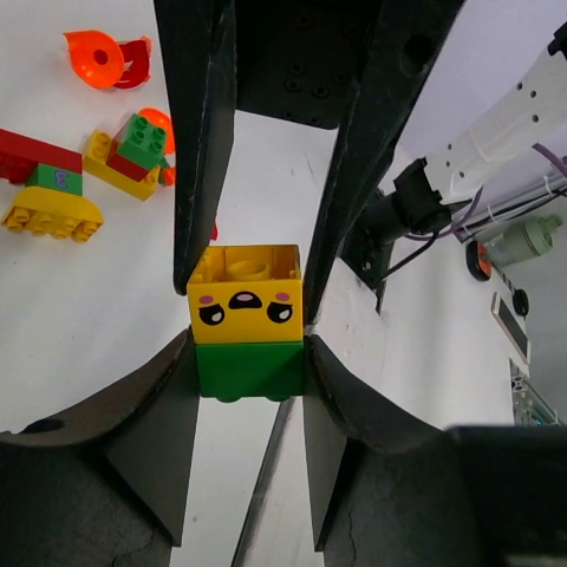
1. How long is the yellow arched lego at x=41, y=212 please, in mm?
Roughly 62 millimeters at its longest.
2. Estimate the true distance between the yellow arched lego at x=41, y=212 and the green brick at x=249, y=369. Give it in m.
~0.247 meters
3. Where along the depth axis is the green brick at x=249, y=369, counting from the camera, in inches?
Maybe 5.4 inches.
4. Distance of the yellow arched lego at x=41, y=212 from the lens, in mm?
317 millimeters from the camera.
